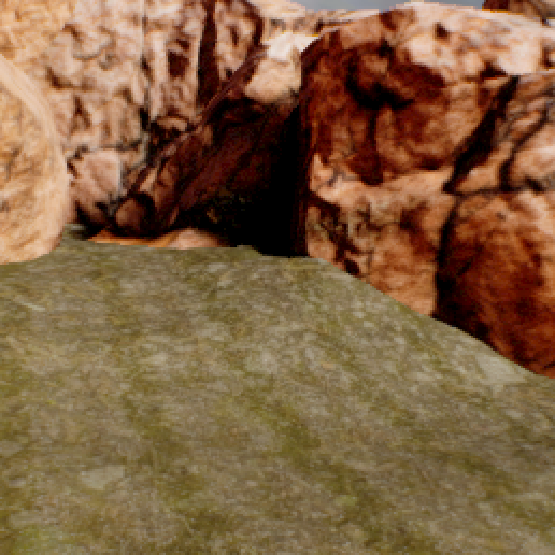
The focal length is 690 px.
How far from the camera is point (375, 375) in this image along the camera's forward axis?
65.6ft

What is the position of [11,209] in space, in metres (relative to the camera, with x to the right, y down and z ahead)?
(-9.50, -2.33, 24.73)

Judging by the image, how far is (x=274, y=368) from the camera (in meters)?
19.4

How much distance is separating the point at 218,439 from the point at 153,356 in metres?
4.44

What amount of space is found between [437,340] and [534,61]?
11422 millimetres

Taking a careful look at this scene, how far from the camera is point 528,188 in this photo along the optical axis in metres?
23.0

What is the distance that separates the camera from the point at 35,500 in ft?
38.4

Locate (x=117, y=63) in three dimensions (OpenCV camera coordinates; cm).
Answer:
(-1298, -1706, 5676)

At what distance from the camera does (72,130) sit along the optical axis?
55816 millimetres

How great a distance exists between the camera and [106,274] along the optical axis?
80.7 ft

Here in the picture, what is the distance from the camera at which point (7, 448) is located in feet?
43.6

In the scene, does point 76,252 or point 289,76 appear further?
point 289,76

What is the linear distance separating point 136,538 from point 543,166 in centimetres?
1803

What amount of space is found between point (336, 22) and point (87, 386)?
3683cm

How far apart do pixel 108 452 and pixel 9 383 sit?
12.2 ft

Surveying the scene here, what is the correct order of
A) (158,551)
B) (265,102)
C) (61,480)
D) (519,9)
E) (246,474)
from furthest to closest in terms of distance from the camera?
(519,9), (265,102), (246,474), (61,480), (158,551)

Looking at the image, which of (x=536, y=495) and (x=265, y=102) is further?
(x=265, y=102)

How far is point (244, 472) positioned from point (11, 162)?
1541 centimetres

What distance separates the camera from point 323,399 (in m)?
18.1

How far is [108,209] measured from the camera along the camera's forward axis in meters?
51.9

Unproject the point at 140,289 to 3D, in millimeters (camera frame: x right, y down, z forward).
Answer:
(-4710, 484, 23642)

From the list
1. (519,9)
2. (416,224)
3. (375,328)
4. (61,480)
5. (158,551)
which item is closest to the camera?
(158,551)

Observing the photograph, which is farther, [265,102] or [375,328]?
[265,102]
